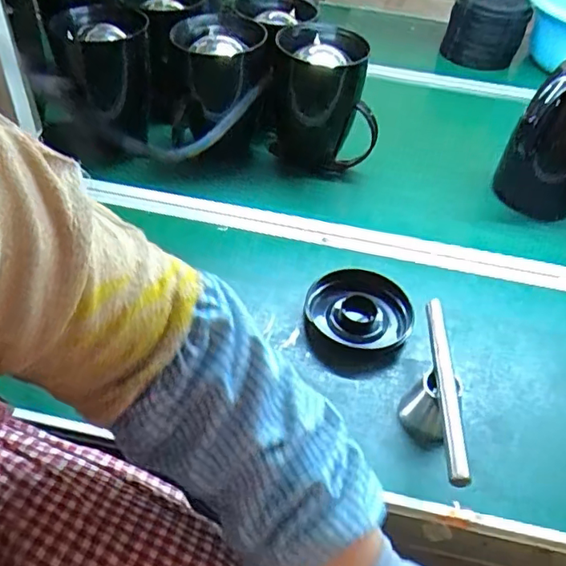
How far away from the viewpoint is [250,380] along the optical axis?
35.3cm

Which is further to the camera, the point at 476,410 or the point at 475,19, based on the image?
the point at 475,19

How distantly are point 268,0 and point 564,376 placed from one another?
2.311ft

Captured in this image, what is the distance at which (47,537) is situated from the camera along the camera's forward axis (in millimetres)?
360

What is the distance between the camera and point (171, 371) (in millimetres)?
336

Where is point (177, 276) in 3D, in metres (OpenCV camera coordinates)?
(-0.066, -0.004, 0.347)

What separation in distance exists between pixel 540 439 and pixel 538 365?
3.74 inches

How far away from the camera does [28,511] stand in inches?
14.62

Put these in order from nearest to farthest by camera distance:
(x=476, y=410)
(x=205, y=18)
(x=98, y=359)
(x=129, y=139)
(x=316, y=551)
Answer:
1. (x=98, y=359)
2. (x=316, y=551)
3. (x=476, y=410)
4. (x=205, y=18)
5. (x=129, y=139)

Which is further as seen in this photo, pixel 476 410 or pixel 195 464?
pixel 476 410

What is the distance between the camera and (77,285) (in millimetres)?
273

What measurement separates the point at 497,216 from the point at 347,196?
22.5cm

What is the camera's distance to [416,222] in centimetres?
87.0

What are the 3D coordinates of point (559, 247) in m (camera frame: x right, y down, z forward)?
(0.407, -0.052, 0.812)

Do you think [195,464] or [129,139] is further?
[129,139]

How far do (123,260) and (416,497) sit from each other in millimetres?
360

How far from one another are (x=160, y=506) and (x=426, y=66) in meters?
1.24

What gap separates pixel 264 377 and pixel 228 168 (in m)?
0.63

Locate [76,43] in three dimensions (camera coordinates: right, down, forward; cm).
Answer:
(-28.7, -33.2, 76.9)

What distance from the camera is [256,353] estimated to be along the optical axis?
1.172 ft

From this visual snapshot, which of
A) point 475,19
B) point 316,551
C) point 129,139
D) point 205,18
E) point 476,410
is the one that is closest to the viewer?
point 316,551

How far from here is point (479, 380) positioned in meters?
0.60

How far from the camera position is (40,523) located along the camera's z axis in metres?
0.37
